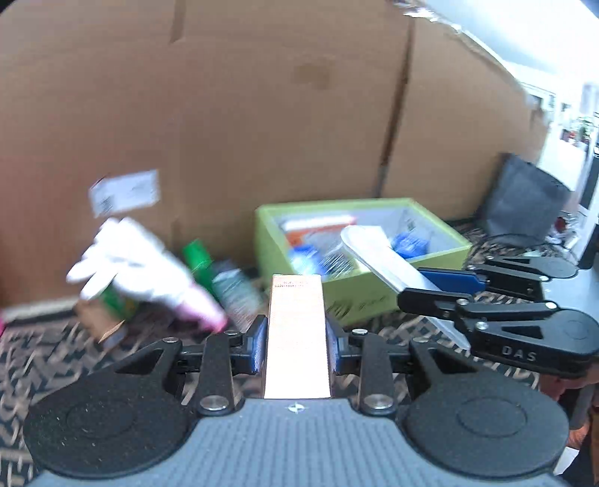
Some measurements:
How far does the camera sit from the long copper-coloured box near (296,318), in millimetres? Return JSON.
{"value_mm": 123}
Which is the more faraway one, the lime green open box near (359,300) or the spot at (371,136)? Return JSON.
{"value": "spot at (371,136)"}
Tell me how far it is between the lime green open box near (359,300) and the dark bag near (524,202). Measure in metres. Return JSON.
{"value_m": 0.624}
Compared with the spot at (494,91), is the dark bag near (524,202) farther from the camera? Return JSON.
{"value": true}
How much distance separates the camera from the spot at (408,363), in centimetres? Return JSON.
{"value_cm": 8.5}
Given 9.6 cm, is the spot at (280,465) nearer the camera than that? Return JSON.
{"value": true}
